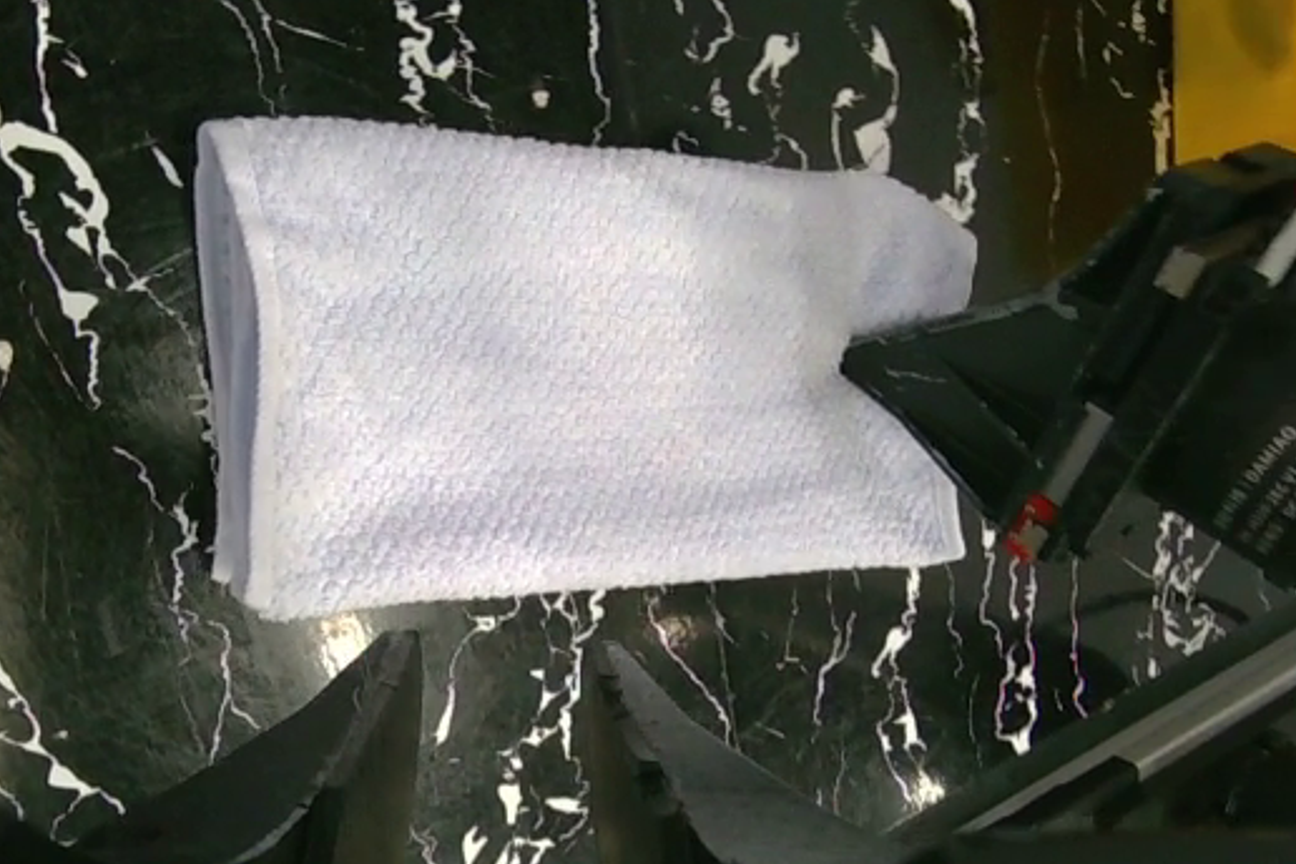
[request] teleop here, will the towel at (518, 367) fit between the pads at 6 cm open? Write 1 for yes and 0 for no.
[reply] 0
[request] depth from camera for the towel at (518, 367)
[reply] The depth is 0.262 m.
